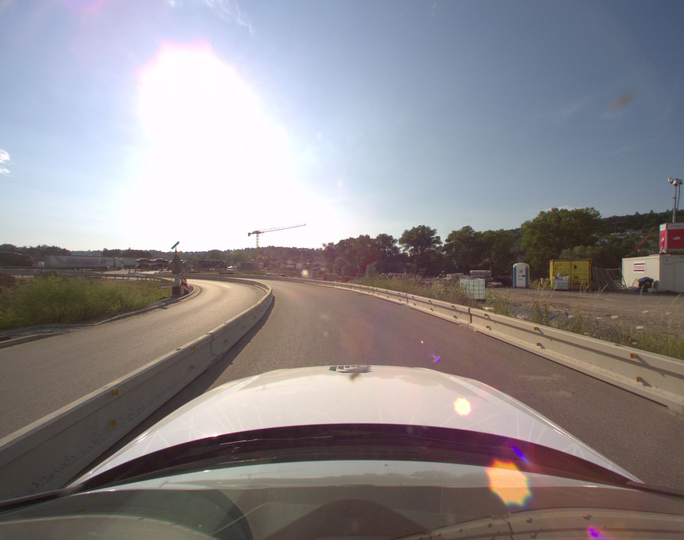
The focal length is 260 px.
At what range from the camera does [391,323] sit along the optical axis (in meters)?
7.07

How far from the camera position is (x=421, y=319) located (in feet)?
24.6

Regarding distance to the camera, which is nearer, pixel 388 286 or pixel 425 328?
pixel 425 328

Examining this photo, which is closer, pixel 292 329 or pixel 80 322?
pixel 292 329

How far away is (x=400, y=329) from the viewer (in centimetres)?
645

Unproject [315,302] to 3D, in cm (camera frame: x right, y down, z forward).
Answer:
(-153, 162, 1250)

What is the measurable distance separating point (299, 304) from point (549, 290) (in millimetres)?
21021

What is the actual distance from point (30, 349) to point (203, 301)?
9157 millimetres

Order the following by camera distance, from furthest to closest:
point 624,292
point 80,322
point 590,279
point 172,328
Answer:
point 590,279
point 624,292
point 80,322
point 172,328

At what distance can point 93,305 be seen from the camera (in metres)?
9.44

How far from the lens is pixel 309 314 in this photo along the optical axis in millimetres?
9082

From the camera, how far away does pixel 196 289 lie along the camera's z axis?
2372cm

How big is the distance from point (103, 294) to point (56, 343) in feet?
13.1

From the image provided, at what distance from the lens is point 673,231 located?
61.5ft

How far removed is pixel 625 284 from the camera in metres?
23.8

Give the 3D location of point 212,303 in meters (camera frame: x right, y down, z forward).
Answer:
(-7.04, 1.81, 13.42)

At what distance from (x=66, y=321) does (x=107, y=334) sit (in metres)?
4.18

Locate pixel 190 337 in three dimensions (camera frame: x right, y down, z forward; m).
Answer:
(-3.78, 1.65, 6.20)

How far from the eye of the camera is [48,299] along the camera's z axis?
8.52 metres

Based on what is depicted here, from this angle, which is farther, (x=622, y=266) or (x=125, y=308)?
(x=622, y=266)

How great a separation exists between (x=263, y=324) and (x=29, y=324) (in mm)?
7995

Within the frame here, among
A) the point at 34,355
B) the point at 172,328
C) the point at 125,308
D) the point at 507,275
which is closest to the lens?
the point at 34,355

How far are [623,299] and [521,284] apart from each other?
815 centimetres
